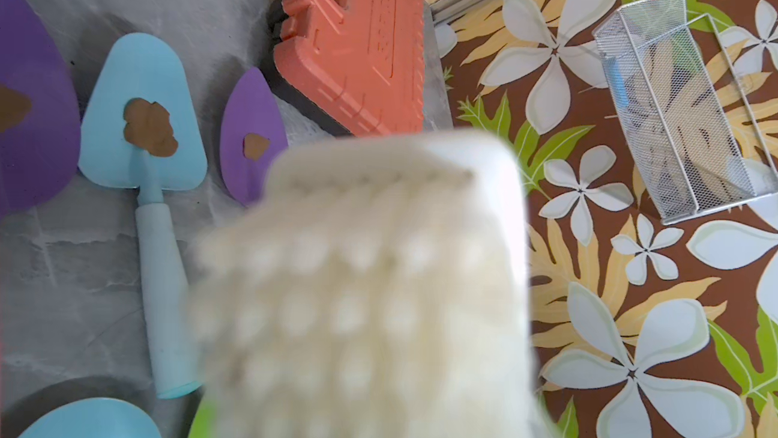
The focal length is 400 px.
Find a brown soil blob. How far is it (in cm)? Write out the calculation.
Position in the image: (149, 134)
Opposite edges: (140, 148), (162, 107)
Apparent size = √((162 − 140)² + (148 − 107)²) = 47 px
Actual size ≈ 2.8 cm
Depth = focal length × actual size / apparent size = 400 × 2.8 / 47 = 23.8 cm
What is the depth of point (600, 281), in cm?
65.0
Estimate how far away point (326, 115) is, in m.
0.378
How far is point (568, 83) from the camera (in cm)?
69.0
